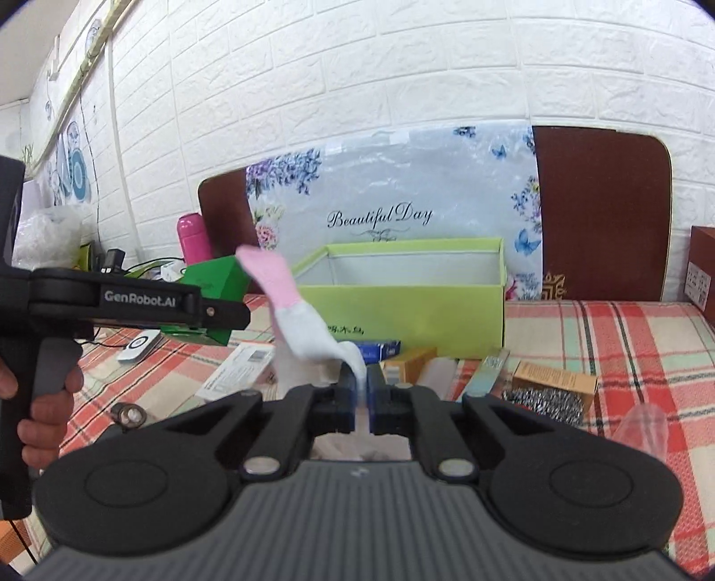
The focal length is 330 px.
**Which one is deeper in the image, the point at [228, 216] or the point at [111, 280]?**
the point at [228, 216]

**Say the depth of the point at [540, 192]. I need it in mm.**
381 millimetres

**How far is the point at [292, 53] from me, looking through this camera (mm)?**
452 millimetres

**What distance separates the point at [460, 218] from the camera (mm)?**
441 millimetres

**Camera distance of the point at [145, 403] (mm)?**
354 millimetres

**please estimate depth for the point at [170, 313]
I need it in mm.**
122 millimetres

